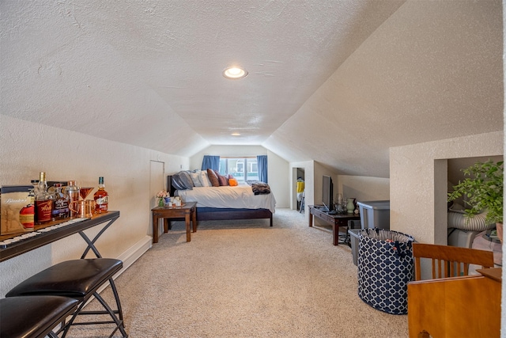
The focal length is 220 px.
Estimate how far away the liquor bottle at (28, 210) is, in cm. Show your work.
Endpoints: (29, 188), (27, 229)
Actual size ~ 22.6 cm
Size in pixels = sqrt((29 - 27)**2 + (229 - 188)**2) = 41 px
Distance from the camera = focal length * actual size / size in pixels = 220 * 22.6 / 41 = 121.3 cm
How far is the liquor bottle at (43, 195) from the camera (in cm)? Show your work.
Endpoints: (43, 172), (43, 223)
Actual size ~ 31.6 cm
Size in pixels = 223 - 172 = 51 px
Distance from the camera = focal length * actual size / size in pixels = 220 * 31.6 / 51 = 136.3 cm
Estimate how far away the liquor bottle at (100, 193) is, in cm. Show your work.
Endpoints: (101, 176), (100, 213)
Actual size ~ 31.8 cm
Size in pixels = sqrt((101 - 100)**2 + (213 - 176)**2) = 37 px
Distance from the camera = focal length * actual size / size in pixels = 220 * 31.8 / 37 = 189.1 cm
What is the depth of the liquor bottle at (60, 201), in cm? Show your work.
Endpoints: (58, 182), (61, 219)
Actual size ~ 25.1 cm
Size in pixels = sqrt((61 - 58)**2 + (219 - 182)**2) = 37 px
Distance from the camera = focal length * actual size / size in pixels = 220 * 25.1 / 37 = 149.2 cm
